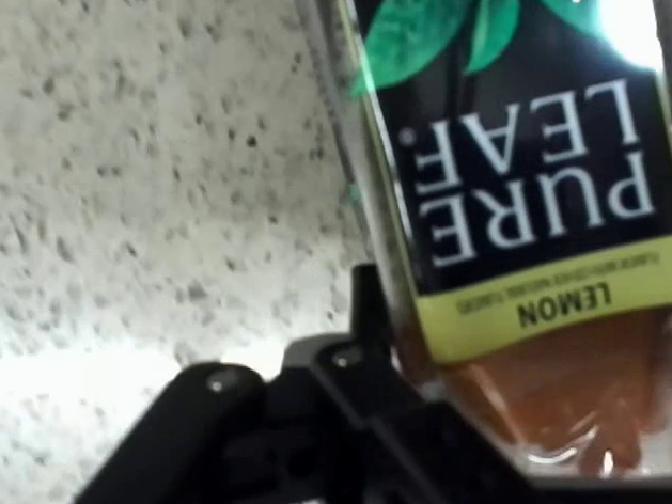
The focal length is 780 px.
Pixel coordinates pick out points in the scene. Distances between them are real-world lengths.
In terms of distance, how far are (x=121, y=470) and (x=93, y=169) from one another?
4.20 inches

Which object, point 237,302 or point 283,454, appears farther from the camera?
point 237,302

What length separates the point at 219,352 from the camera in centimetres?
20.4

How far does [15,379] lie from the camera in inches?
7.78

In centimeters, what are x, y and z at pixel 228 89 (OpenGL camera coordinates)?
(-2.6, 3.9, -19.0)

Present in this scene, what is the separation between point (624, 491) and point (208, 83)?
0.135 metres

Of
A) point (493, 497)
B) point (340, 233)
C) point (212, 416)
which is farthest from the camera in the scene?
point (340, 233)

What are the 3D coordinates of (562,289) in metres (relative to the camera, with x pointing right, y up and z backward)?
(0.037, -0.006, -0.126)

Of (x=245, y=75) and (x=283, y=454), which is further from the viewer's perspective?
(x=245, y=75)

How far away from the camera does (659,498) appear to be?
92 millimetres

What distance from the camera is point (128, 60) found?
0.609 feet

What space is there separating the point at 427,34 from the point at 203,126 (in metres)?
0.083

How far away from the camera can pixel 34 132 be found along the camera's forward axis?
186 mm

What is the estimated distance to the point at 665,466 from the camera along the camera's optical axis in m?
0.141

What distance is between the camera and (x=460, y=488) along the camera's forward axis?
86 millimetres

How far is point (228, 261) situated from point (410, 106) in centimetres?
8.9

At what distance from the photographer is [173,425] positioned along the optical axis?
10.7 cm

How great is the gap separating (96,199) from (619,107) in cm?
12.3

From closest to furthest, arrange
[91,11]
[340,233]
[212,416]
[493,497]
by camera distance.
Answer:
[493,497], [212,416], [91,11], [340,233]

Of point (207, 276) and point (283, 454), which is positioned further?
point (207, 276)

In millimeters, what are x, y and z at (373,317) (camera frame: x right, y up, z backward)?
(7, -12, -140)

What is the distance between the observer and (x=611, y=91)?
0.125 m

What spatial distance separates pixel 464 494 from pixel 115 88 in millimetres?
136
